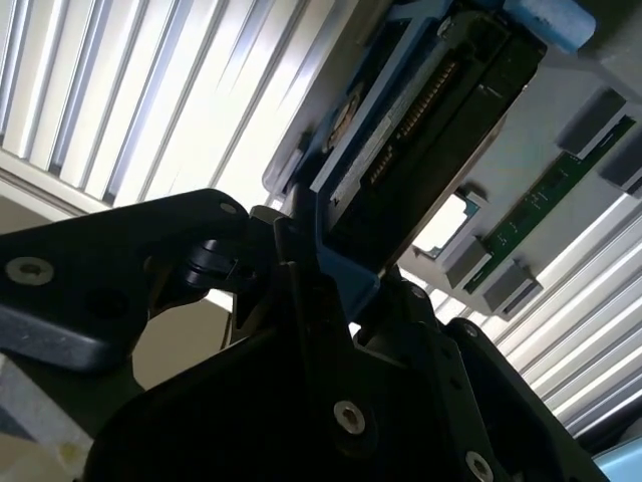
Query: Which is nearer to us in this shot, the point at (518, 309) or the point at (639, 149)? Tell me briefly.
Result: The point at (639, 149), it seems.
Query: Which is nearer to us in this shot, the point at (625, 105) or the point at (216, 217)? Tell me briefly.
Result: The point at (216, 217), it seems.
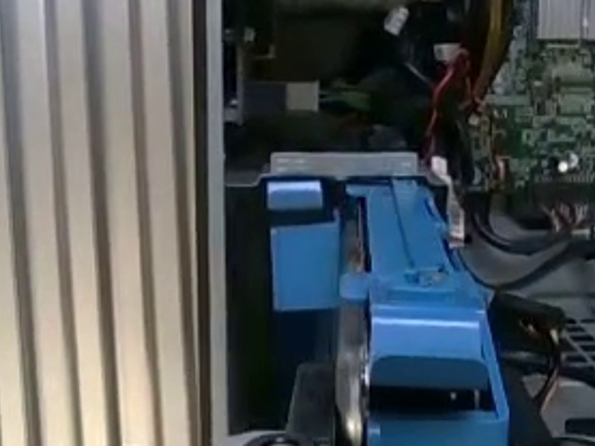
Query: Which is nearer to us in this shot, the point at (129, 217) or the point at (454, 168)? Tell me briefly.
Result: The point at (454, 168), it seems.
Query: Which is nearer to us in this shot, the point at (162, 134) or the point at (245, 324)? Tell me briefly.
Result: The point at (245, 324), it seems.
